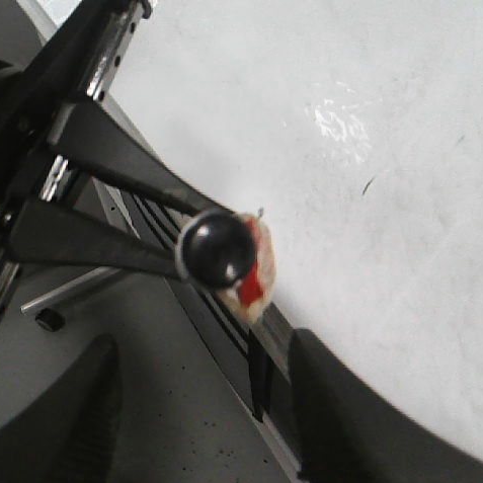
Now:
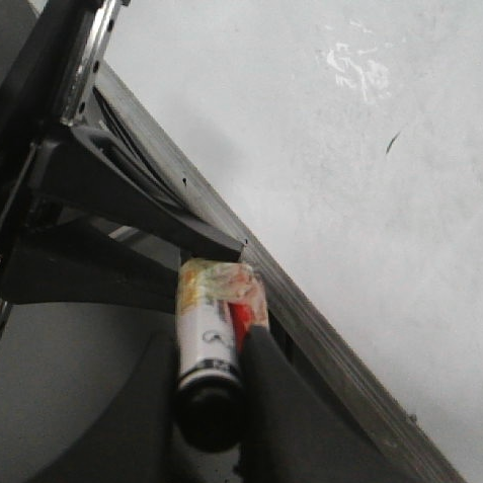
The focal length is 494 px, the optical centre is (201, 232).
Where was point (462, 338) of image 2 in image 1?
[423, 361]
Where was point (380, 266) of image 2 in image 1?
[354, 295]
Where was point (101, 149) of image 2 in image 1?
moved
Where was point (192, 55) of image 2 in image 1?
[196, 101]
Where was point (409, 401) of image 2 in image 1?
hidden
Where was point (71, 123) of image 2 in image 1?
moved
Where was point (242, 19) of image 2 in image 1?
[243, 73]
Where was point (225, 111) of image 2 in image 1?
[222, 152]
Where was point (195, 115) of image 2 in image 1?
[196, 154]
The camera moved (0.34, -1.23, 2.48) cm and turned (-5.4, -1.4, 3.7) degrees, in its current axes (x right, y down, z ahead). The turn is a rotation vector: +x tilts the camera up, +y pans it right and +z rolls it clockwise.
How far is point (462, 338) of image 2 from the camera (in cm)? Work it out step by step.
Match in image 1: (423, 361)
Lens distortion: small
With the camera's turn undone = (423, 361) rotated by (5.4, 1.4, -3.7) degrees = (440, 299)
Shift in y = 299 − 338 = -39 px
Pixels from centre = 299 − 232 = 67 px
Depth = (focal length × move down − pixels from centre × move ahead) ÷ shift = (494 × (-1.23) − 67 × 2.48) ÷ (-39) = (-607.62 − 166.16) ÷ (-39) = -773.78 ÷ (-39) = 19.8 cm
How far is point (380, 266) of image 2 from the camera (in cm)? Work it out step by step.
Match in image 1: (354, 295)
Lens distortion: small
With the camera's turn undone = (354, 295) rotated by (5.4, 1.4, -3.7) degrees = (369, 238)
Shift in y = 238 − 266 = -28 px
Pixels from centre = 238 − 232 = 6 px
Depth = (focal length × move down − pixels from centre × move ahead) ÷ shift = (494 × (-1.23) − 6 × 2.48) ÷ (-28) = (-607.62 − 14.88) ÷ (-28) = -622.5 ÷ (-28) = 22.2 cm
